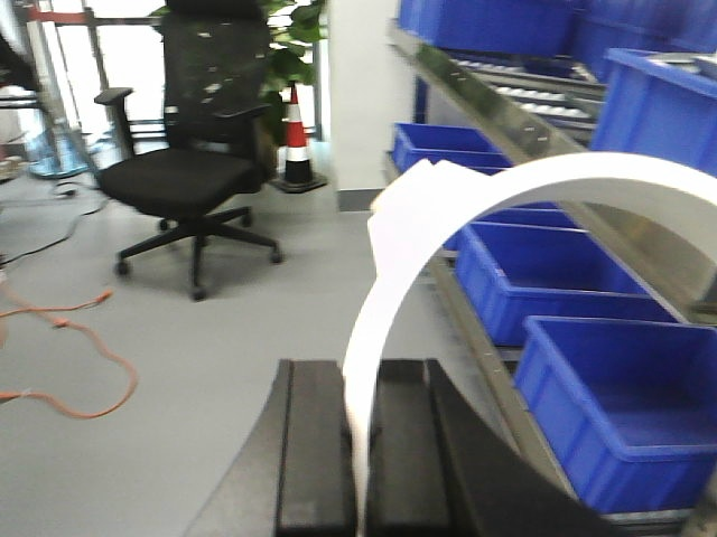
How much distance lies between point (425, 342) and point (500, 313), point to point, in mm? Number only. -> 801
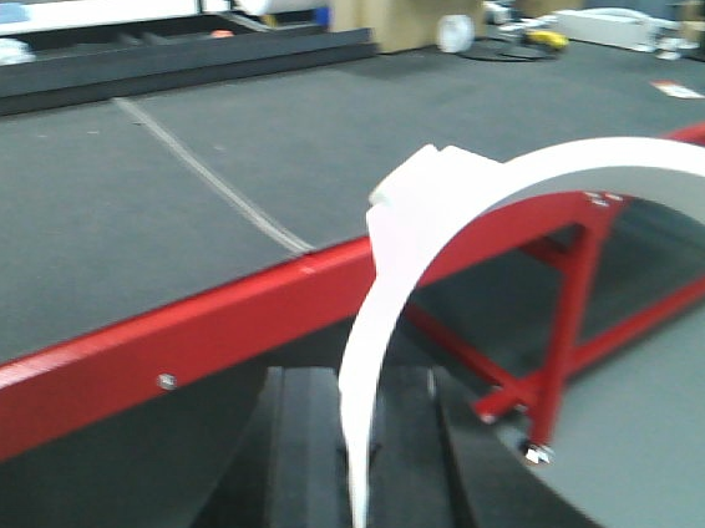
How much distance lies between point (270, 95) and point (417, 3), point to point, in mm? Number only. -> 618
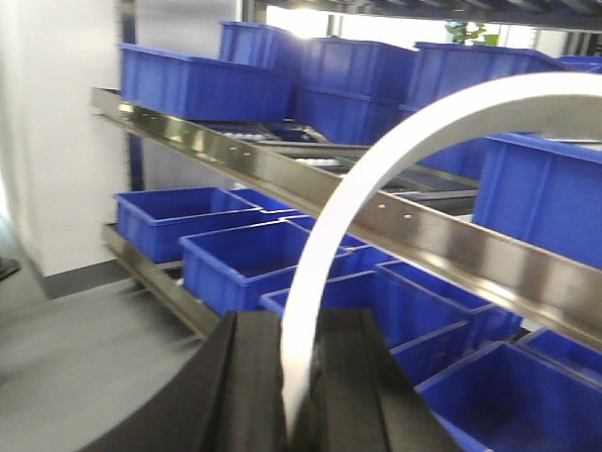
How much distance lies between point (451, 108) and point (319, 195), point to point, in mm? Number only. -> 841
